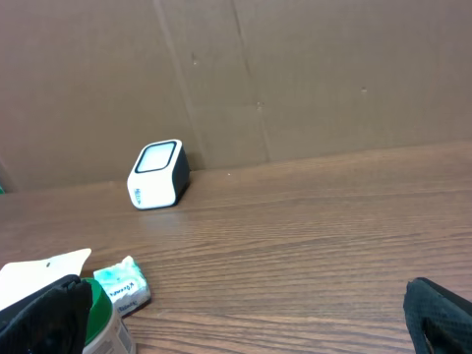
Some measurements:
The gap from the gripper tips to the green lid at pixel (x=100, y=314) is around 22.5 centimeters.
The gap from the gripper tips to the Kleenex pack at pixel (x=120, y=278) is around 33.4 centimeters.
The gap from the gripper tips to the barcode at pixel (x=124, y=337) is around 25.3 centimeters.
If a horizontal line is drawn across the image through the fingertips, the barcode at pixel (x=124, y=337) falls below it.
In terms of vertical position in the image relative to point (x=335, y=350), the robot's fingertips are further up.
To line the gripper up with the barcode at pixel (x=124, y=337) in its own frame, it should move 11.9 centimeters left and 18.3 centimeters down.
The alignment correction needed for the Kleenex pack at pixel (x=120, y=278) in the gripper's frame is 15.9 centimeters left and 19.6 centimeters down.
